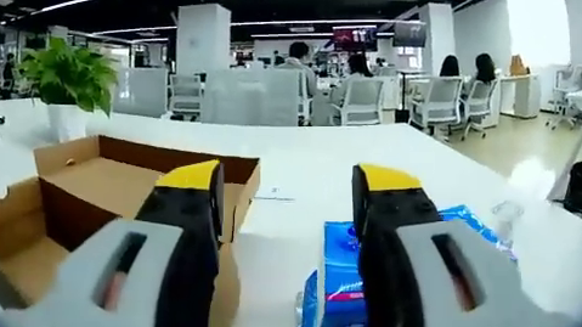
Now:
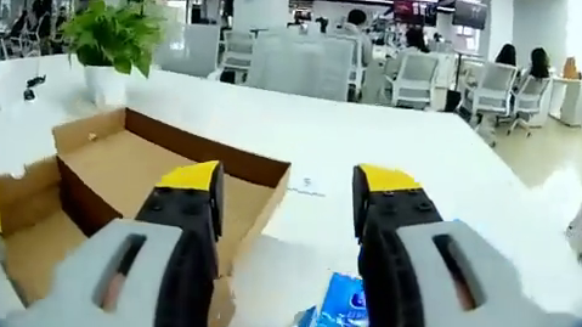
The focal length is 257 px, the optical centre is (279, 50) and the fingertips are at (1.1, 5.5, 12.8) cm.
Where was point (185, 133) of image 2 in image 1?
[166, 150]
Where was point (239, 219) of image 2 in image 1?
[229, 218]
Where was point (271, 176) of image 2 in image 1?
[243, 174]
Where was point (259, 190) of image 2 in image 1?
[234, 187]
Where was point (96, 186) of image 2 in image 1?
[86, 199]
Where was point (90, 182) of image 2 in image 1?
[79, 196]
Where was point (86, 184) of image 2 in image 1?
[75, 195]
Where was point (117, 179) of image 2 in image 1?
[105, 192]
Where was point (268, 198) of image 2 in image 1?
[240, 194]
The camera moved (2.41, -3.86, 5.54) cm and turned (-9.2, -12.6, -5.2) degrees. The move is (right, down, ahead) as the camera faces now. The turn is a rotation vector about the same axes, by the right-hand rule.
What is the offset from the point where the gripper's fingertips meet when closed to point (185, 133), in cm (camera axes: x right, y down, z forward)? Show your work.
Same point in image 1: (166, 150)
Lens distortion: too large to triangulate
Depth ≈ 33.2 cm
Right of the camera ≈ -13.3 cm
Down from the camera ≈ 11.7 cm
From the fingertips = (right, down, depth) − fingertips = (-13.3, 11.7, 33.2) − (1.1, 5.5, 12.8) = (-14.4, 6.2, 20.4) cm
Between the fingers? no
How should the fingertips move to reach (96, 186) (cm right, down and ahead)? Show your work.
Same point in image 1: (86, 199)
Lens distortion: too large to triangulate
Depth ≈ 20.8 cm
Right of the camera ≈ -21.1 cm
Down from the camera ≈ 15.8 cm
From the fingertips = (right, down, depth) − fingertips = (-21.1, 15.8, 20.8) − (1.1, 5.5, 12.8) = (-22.2, 10.3, 8.0) cm
Between the fingers? no
